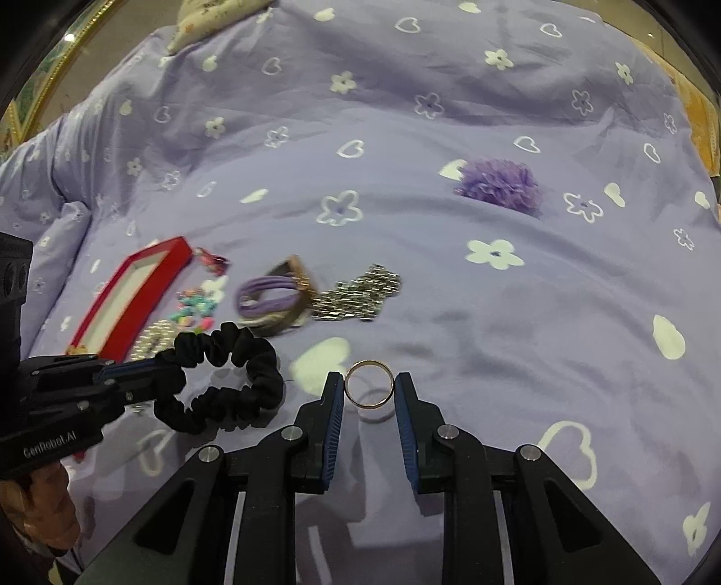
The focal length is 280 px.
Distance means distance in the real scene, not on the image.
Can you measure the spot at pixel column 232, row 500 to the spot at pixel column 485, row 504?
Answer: The spot at pixel column 232, row 500 and the spot at pixel column 485, row 504 sit about 0.072 m from each other.
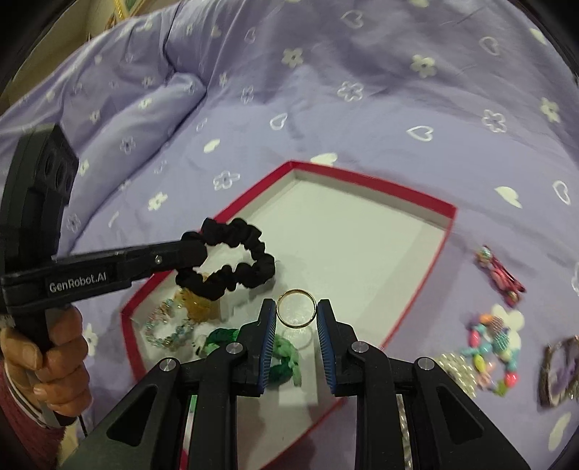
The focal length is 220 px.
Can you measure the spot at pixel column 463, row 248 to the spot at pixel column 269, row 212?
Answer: The spot at pixel column 463, row 248 and the spot at pixel column 269, row 212 sit about 0.208 m from each other.
